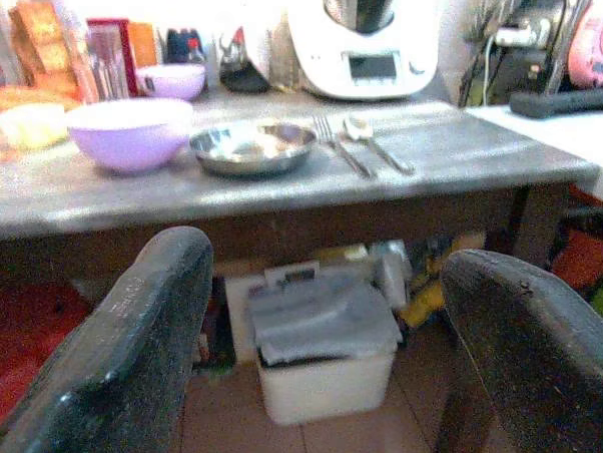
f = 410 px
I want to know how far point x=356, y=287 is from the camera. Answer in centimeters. 100.6 cm
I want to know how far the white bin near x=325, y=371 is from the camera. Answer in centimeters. 90.2 cm
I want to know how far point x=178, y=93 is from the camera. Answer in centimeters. 82.1 cm
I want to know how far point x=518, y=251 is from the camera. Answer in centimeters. 53.9 cm
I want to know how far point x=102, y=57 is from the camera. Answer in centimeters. 62.7 cm
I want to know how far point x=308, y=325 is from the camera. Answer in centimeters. 90.3 cm
